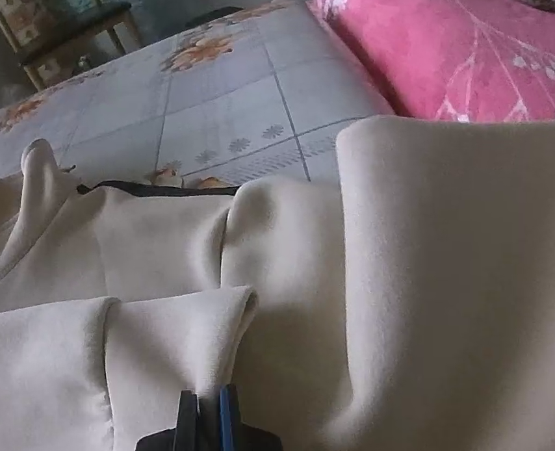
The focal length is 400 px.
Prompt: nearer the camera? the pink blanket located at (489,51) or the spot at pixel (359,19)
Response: The pink blanket located at (489,51).

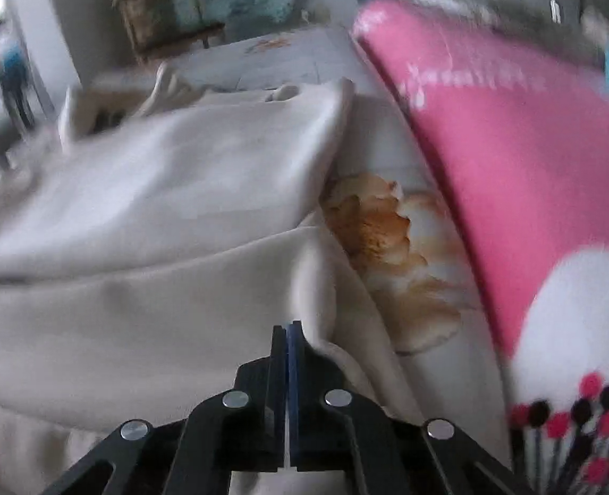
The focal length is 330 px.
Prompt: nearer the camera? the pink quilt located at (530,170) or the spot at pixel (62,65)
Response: The pink quilt located at (530,170).

